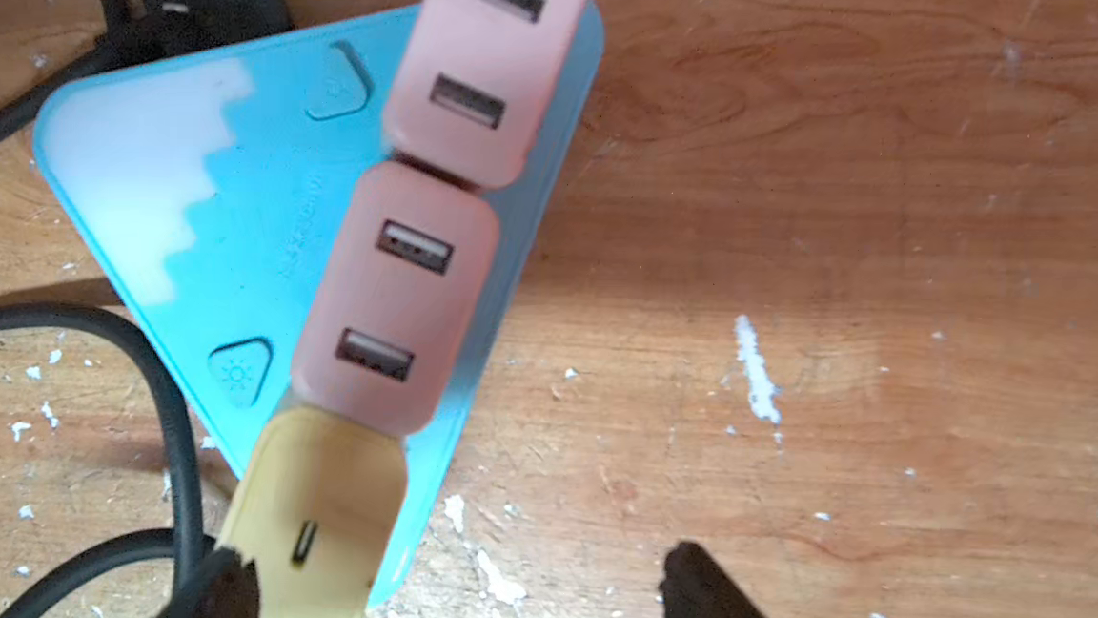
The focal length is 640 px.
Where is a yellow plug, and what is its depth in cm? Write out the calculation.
Pixel: (318, 498)
Edges: (226, 516), (378, 570)
Apparent size = √((378 - 226)² + (570 - 516)²) = 161 px
Real size ≈ 2.6 cm
Depth = focal length × real size / apparent size = 640 × 2.6 / 161 = 10.3 cm
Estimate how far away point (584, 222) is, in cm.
18.2
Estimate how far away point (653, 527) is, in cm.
17.6
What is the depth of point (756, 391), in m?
0.175
